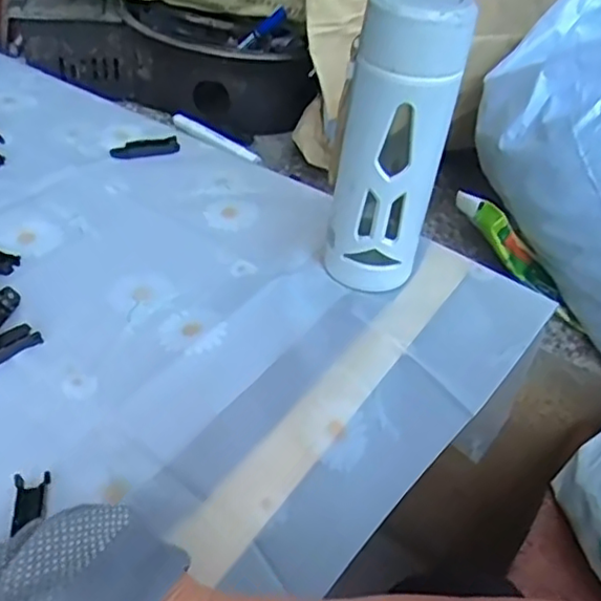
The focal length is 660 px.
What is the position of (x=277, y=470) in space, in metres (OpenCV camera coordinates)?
(-0.014, 0.100, 0.385)

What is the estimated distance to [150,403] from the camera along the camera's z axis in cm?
40.9

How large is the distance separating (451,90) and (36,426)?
33.0 cm

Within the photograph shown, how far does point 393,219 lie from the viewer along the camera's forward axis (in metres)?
0.477

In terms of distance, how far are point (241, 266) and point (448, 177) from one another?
410mm

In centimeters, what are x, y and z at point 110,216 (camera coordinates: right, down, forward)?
(-16.0, -7.0, 56.1)

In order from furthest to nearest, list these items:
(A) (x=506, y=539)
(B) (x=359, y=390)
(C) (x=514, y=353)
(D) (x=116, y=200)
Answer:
(A) (x=506, y=539), (D) (x=116, y=200), (C) (x=514, y=353), (B) (x=359, y=390)

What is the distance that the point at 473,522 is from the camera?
83.0cm

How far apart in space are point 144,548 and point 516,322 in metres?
0.329

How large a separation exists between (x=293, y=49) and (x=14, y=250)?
0.516m

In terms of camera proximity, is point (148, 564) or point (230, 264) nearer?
point (148, 564)

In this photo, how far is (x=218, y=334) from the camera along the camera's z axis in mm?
466

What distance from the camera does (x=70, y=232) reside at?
1.771 ft

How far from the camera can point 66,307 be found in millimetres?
477

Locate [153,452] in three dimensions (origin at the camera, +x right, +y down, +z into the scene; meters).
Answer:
(-0.086, 0.089, 0.384)

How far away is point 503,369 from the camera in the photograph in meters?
0.486

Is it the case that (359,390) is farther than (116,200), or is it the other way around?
(116,200)

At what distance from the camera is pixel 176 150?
64.7cm

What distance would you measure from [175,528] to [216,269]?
0.226 m

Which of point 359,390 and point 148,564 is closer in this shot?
point 148,564

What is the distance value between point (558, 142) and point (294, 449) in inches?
15.48

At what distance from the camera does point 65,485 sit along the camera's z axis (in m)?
0.365

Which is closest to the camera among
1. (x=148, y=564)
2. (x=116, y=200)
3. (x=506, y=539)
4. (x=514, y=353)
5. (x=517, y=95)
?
(x=148, y=564)
